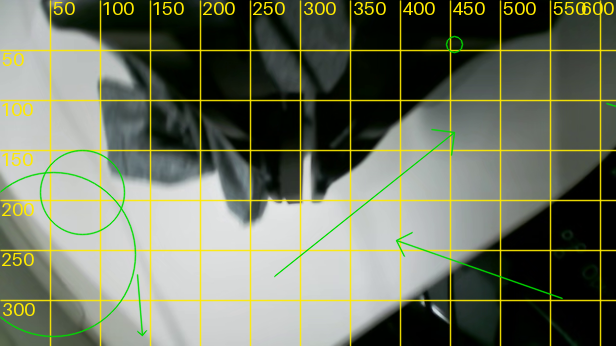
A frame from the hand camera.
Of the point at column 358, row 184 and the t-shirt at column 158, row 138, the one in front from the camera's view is the point at column 358, row 184.
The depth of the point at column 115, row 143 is 29.7 centimetres.
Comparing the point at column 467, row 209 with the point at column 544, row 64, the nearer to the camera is the point at column 544, row 64.
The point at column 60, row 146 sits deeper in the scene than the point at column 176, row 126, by 6.3 centimetres.
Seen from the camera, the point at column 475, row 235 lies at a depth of 20.9 centimetres.
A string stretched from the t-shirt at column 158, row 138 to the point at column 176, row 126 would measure 2.9 centimetres.
